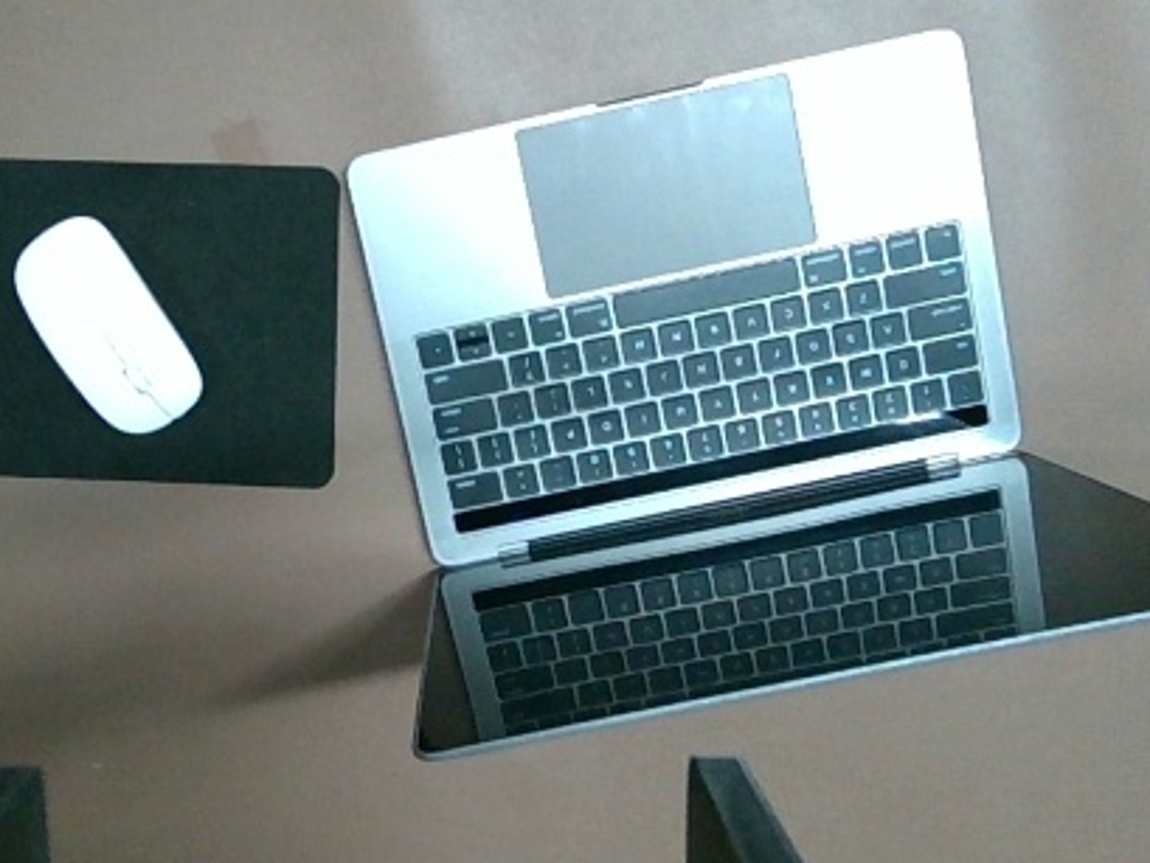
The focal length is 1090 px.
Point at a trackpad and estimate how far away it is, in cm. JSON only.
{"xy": [673, 181], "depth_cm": 53.0}
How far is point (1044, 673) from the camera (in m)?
0.560
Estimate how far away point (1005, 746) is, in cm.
56.5
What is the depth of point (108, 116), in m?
0.537
